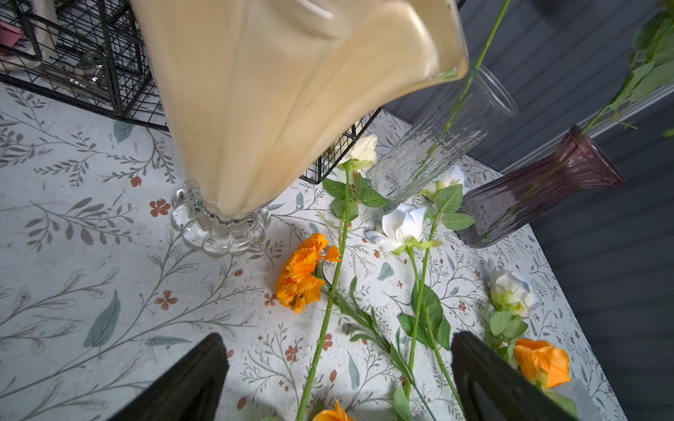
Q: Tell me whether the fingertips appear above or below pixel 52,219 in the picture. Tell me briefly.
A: The fingertips appear below pixel 52,219 in the picture.
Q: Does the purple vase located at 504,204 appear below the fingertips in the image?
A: No.
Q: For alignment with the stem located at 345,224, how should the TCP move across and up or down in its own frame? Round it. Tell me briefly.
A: Move 1 cm to the right and 6 cm down.
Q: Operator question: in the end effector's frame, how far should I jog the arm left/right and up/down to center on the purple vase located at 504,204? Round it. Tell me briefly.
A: Shift 28 cm to the right and 8 cm down.
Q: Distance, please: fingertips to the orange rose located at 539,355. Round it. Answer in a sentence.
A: From the fingertips, the distance to the orange rose located at 539,355 comes to 40 cm.
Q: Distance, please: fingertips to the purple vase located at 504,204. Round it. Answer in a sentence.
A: From the fingertips, the distance to the purple vase located at 504,204 comes to 42 cm.
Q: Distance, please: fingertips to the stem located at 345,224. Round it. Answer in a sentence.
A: From the fingertips, the distance to the stem located at 345,224 comes to 20 cm.
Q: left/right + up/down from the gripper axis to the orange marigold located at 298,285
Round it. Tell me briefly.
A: Shift 3 cm to the left and 6 cm down.
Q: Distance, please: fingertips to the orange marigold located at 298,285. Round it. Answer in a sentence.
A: From the fingertips, the distance to the orange marigold located at 298,285 comes to 12 cm.
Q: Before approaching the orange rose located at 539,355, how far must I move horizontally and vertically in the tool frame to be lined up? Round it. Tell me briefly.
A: Go 29 cm to the right and 24 cm down.
